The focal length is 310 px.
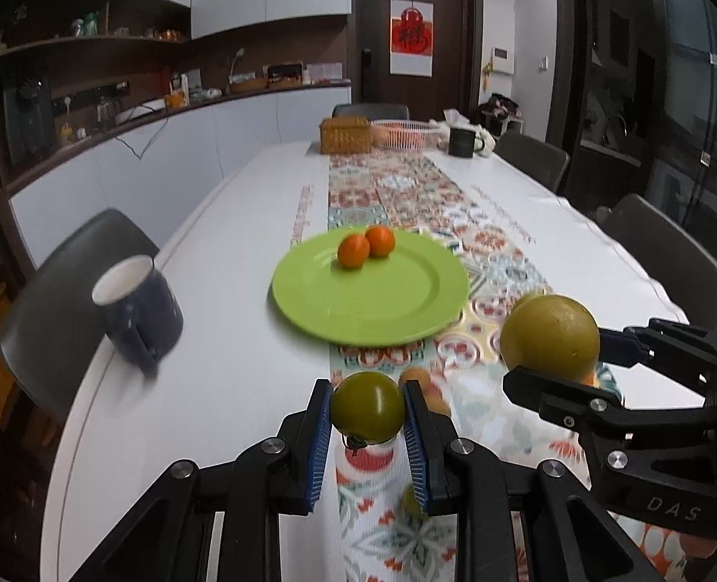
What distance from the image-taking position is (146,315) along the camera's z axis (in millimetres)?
243

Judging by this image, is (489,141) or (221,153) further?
(221,153)

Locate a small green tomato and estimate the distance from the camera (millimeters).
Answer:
[367, 406], 97 millimeters

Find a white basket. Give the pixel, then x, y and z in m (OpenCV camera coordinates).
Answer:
(402,134), at (0.139, -0.513, 0.904)

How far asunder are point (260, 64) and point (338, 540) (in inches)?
95.63

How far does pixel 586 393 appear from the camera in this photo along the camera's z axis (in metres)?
0.09

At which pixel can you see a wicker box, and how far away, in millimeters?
(345,135), 861 millimeters

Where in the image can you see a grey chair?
[65, 291]

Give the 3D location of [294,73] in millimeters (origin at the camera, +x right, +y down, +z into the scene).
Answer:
(-443, -1495, 1687)

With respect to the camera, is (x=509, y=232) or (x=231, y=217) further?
(x=231, y=217)

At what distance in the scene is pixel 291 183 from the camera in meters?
0.68

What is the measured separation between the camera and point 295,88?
161.0cm

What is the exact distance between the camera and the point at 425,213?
526mm

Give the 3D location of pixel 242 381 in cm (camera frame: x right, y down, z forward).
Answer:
(-10.5, 8.0, 25.5)

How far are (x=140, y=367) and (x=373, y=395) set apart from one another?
24.7 cm

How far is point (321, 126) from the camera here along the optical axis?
85.0 centimetres

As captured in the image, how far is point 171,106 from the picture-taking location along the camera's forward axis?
1.29m

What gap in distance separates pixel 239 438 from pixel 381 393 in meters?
0.17

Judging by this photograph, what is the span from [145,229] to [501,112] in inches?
88.47

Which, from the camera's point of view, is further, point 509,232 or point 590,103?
point 590,103

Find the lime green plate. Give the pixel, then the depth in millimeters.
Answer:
(370,315), 313 millimeters

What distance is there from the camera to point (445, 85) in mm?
2002

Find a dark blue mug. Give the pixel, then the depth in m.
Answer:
(137, 311), 0.233 m
